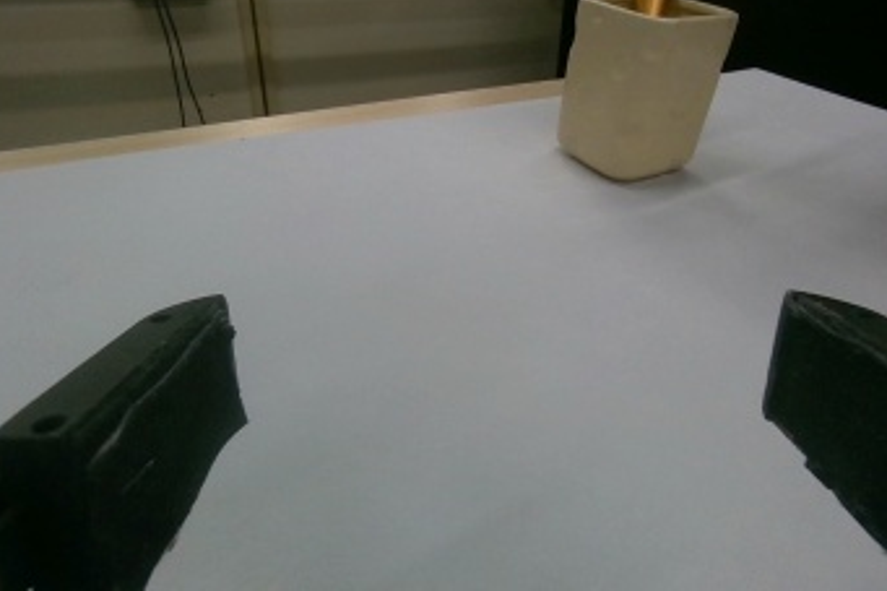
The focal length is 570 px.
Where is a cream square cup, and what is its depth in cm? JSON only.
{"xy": [646, 61], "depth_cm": 34.1}
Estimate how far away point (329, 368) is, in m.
0.24
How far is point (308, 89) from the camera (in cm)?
153.9
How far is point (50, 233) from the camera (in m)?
0.31
